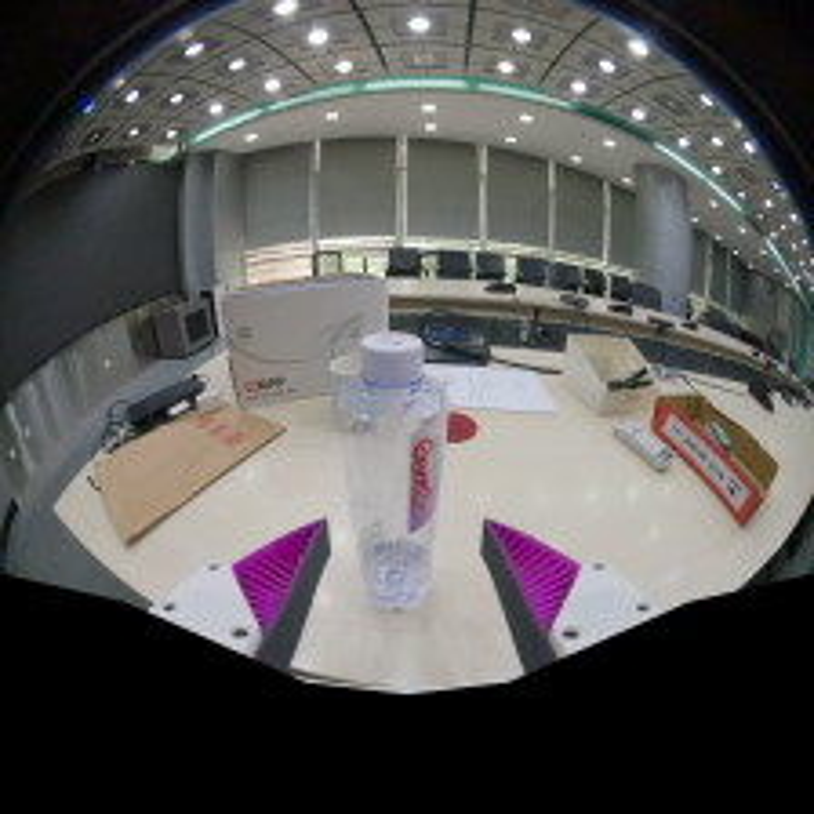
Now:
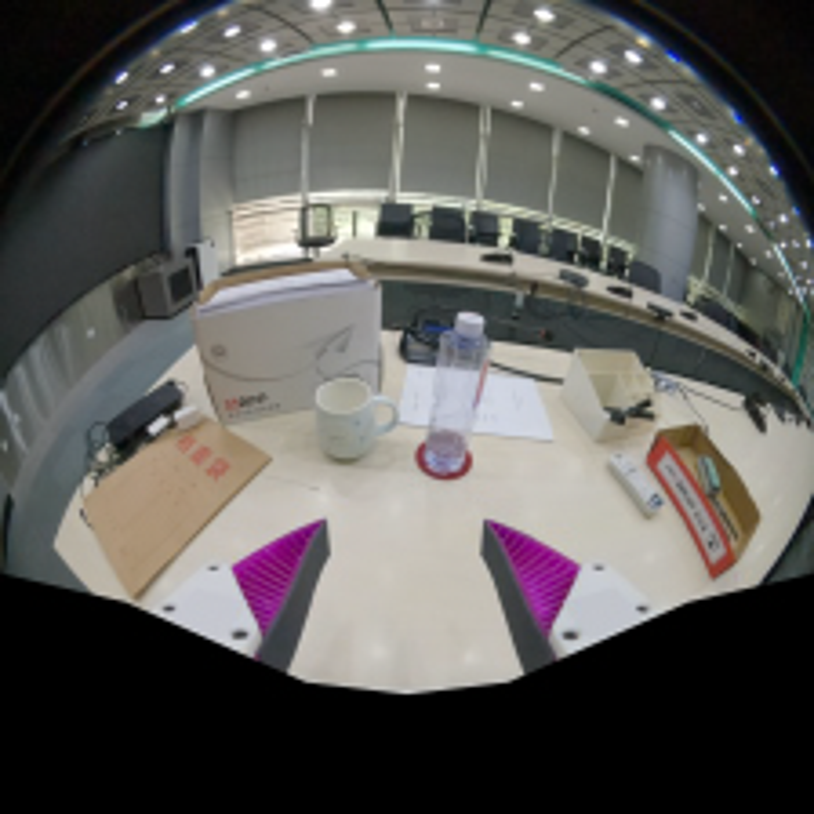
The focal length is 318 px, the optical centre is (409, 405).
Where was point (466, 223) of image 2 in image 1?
[472, 264]
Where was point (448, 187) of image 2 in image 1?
[453, 230]
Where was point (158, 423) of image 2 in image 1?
[179, 406]
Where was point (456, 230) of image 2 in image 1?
[462, 272]
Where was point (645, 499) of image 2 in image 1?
[654, 453]
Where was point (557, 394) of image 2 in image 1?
[558, 381]
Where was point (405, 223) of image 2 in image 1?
[413, 267]
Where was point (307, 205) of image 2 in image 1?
[317, 252]
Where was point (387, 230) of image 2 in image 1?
[395, 272]
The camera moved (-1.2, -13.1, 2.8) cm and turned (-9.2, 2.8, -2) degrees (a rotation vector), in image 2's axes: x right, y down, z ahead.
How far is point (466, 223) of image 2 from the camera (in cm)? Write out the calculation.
In image 1: (472, 264)
Lens distortion: too large to triangulate
Depth: about 426.7 cm
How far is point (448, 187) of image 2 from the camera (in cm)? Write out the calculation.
In image 1: (453, 230)
Lens distortion: too large to triangulate
Depth: about 404.7 cm
